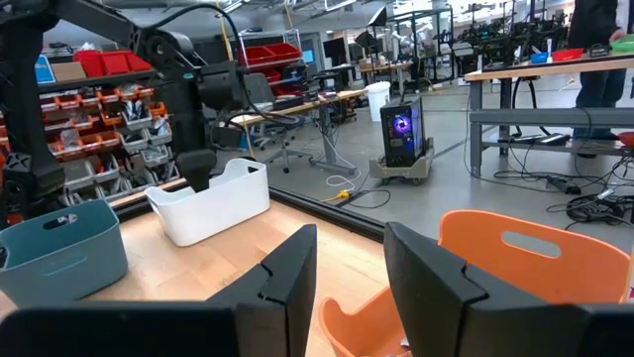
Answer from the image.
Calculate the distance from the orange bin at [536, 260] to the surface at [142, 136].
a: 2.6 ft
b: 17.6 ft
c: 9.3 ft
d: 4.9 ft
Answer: c
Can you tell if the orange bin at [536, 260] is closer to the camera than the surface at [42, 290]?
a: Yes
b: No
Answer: a
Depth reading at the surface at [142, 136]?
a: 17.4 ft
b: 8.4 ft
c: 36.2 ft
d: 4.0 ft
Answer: b
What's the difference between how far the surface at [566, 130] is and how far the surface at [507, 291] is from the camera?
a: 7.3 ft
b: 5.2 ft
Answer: a
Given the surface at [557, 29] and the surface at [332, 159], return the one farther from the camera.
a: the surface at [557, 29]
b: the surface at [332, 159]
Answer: b
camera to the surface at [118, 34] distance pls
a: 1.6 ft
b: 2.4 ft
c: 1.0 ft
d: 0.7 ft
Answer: a
